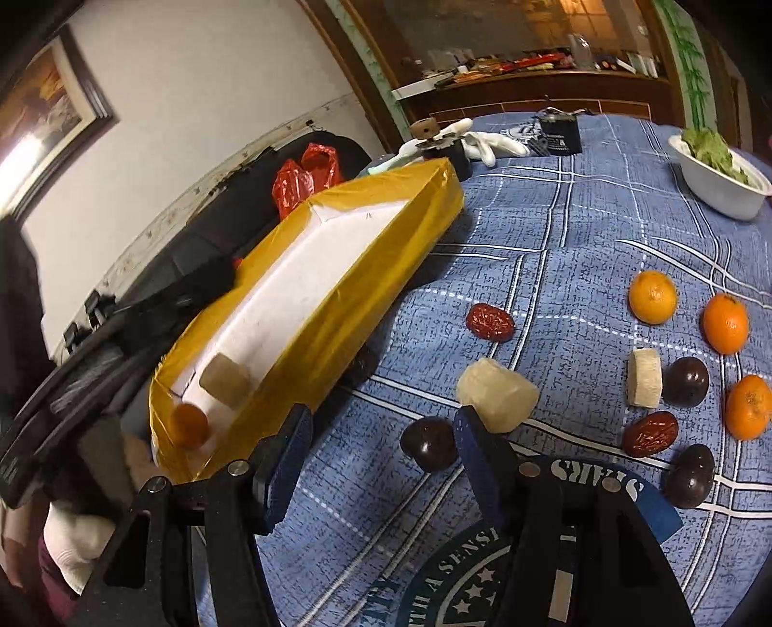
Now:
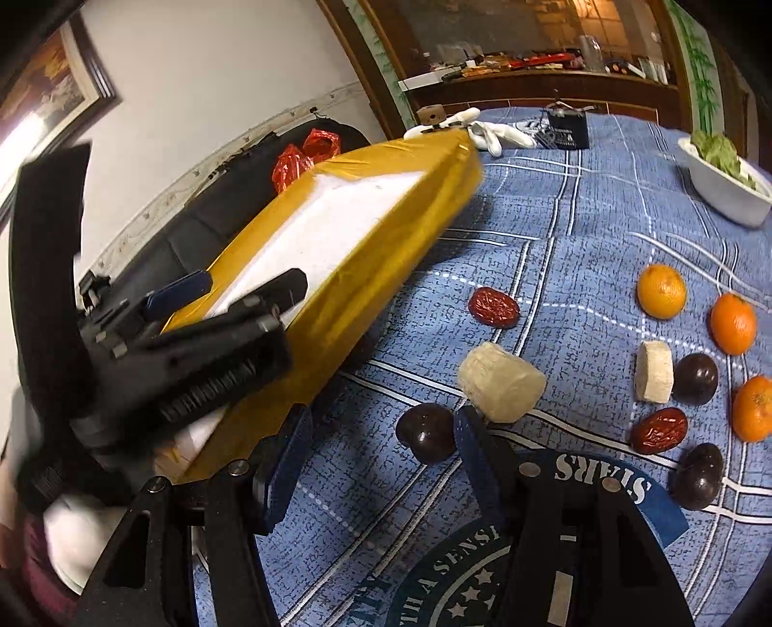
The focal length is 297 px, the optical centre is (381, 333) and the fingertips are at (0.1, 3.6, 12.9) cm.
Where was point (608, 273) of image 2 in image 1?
[600, 282]
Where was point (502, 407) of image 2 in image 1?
[497, 419]
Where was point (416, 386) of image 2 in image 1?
[419, 401]
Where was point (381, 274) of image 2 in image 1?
[376, 291]
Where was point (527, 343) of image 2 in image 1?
[522, 355]
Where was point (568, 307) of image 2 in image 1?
[561, 319]
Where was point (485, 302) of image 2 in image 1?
[481, 318]
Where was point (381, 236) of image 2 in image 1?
[373, 258]
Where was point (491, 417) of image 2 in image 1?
[488, 428]
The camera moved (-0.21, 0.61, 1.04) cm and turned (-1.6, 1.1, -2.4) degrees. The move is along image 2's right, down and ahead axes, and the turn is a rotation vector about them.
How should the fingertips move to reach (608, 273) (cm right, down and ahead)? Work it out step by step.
In image 1: (600, 282)
Lens distortion: too large to triangulate
Depth ≈ 14.5 cm
Right of the camera ≈ 14.5 cm
Down from the camera ≈ -3.8 cm
Offset = (right, down, depth) - fingertips = (14.5, -3.8, 14.5) - (0.1, 3.6, 12.9) = (14.4, -7.4, 1.6) cm
Between the fingers? no
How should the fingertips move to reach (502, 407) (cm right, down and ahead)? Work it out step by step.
In image 1: (497, 419)
Lens distortion: small
With the camera's turn undone = (497, 419) rotated by (1.6, -1.1, 2.4) degrees = (486, 414)
Shift in x = 486 - 502 = -16 px
Pixels from centre = 486 - 381 = 105 px
Depth = (focal length * move right - pixels from centre * move ahead) / shift = (297 * (-0.21) - 105 * 1.04) / (-16) = (-62.37 - 109.2) / (-16) = -171.57 / (-16) = 10.7 cm
Right of the camera ≈ 4.8 cm
Down from the camera ≈ 2.9 cm
Offset = (right, down, depth) - fingertips = (4.8, 2.9, 10.7) - (0.1, 3.6, 12.9) = (4.7, -0.7, -2.2) cm
Between the fingers? maybe
